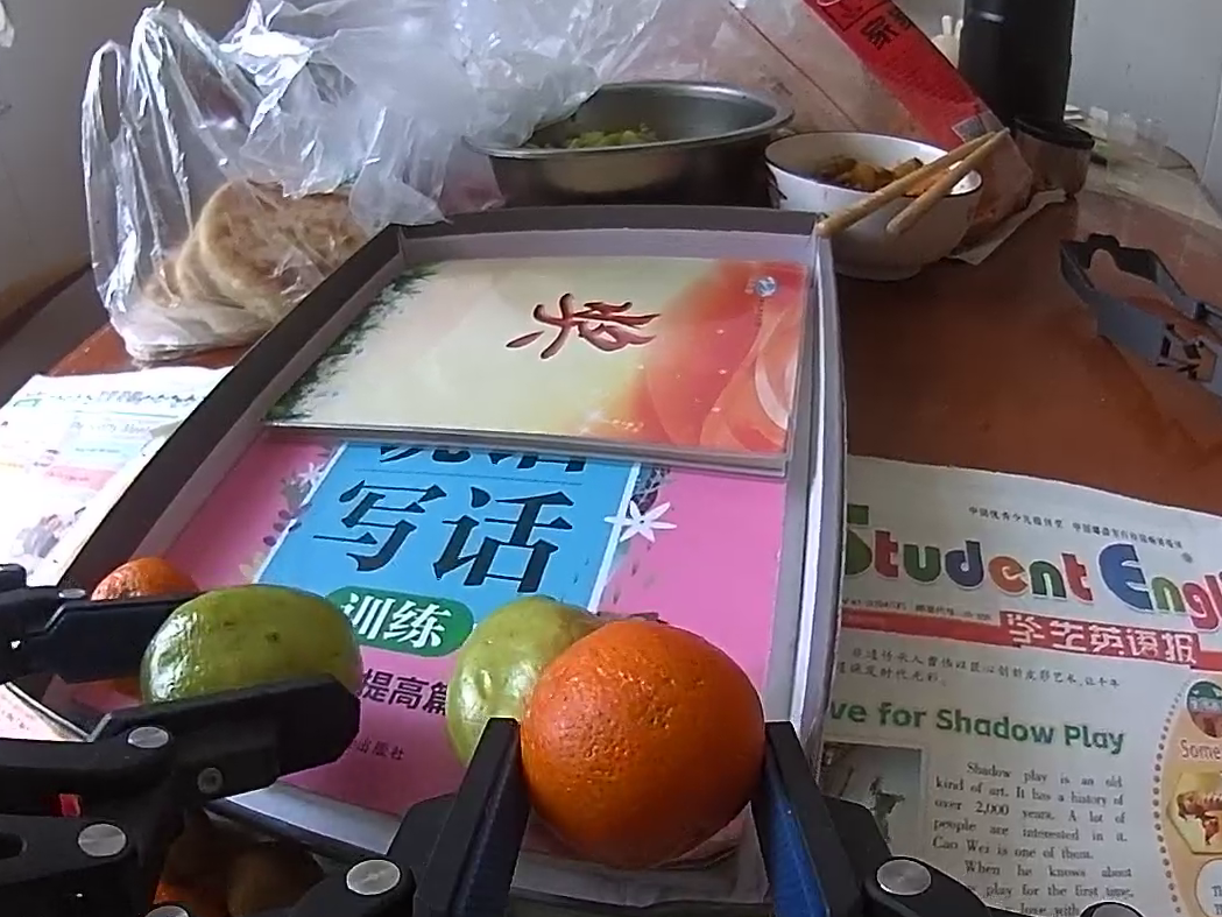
Imagine showing someone this image flipped left-to-right; which object would they see farther right, the orange seen at (x=644, y=727) or the green fruit seen at (x=255, y=633)? the green fruit
If I stand where the camera is, which way do I move my hand to go from the orange seen at (x=644, y=727) to the green fruit seen at (x=255, y=633), right or left? left
